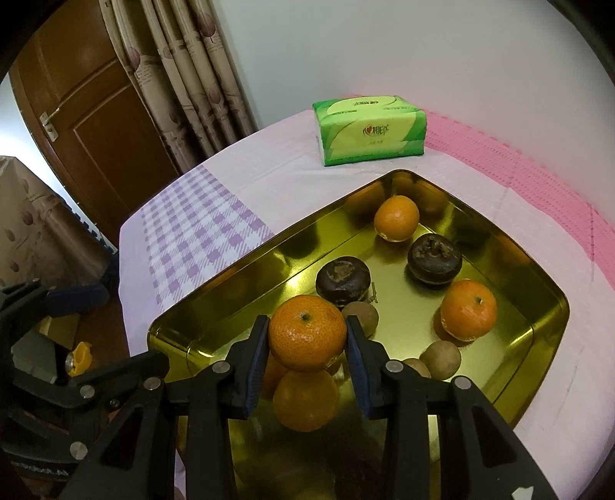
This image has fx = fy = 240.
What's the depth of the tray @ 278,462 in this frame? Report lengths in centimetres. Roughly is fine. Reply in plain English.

From the lens, the tray @ 278,462 is about 11 centimetres away.

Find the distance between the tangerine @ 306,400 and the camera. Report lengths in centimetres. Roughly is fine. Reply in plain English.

The tangerine @ 306,400 appears at a camera distance of 11 centimetres.

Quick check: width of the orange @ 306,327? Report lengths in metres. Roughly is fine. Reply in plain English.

Width-wise, the orange @ 306,327 comes in at 0.04 metres.

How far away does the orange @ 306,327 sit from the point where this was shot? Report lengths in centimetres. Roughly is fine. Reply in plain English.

The orange @ 306,327 lies at roughly 10 centimetres from the camera.

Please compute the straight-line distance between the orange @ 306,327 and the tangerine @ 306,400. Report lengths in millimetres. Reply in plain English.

The tangerine @ 306,400 lies at a distance from the orange @ 306,327 of about 43 millimetres.

